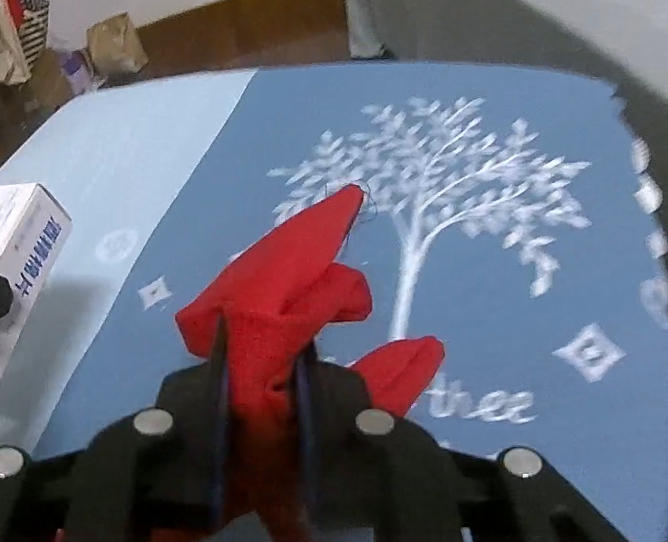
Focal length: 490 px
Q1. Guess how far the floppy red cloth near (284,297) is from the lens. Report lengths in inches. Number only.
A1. 4.5

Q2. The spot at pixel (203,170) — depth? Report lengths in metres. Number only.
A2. 0.348

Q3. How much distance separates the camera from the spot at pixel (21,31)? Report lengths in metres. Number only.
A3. 1.190

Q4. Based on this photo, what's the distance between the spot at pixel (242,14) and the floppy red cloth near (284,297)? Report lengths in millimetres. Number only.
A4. 2092

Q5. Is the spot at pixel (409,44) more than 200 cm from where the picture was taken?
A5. no

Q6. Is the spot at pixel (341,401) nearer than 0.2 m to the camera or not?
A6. yes

